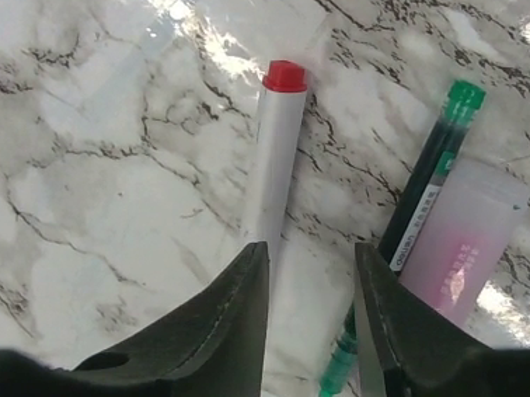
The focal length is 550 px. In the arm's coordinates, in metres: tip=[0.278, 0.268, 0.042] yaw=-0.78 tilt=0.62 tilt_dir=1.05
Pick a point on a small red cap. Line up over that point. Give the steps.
Small red cap: pixel (283, 76)
Spot straight below the gripper: (329, 222)
Gap right in the picture ≈ -0.010 m
Gap up in the picture ≈ 0.047 m
Picture right, in the arm's axes = (cos(yaw), sin(yaw)) = (cos(-0.78), sin(-0.78)) = (0.711, -0.703)
Picture up, in the arm's axes = (-sin(yaw), cos(yaw)) = (0.703, 0.711)
Move = gap right × picture right + gap up × picture up = -0.010 × (0.711, -0.703) + 0.047 × (0.703, 0.711) = (0.026, 0.040) m
Goal = tip + move = (0.278, 0.268) + (0.026, 0.040) = (0.304, 0.308) m
Length of the move = √(0.026² + 0.040²) = 0.048 m
Already lined up (within 0.02 m)? 0.048 ≥ 0.02, so no
